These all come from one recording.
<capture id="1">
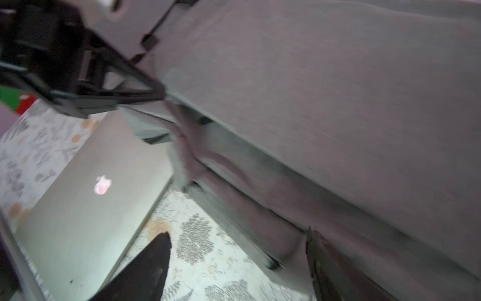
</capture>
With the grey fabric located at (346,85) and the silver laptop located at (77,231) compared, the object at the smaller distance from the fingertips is the grey fabric.
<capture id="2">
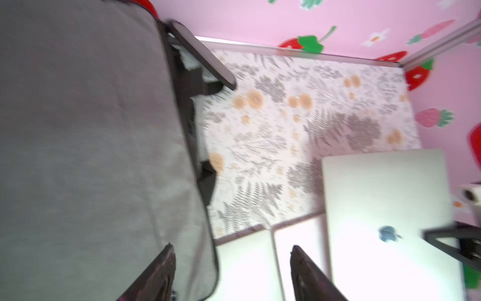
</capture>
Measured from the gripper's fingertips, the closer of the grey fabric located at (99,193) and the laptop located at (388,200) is the grey fabric.
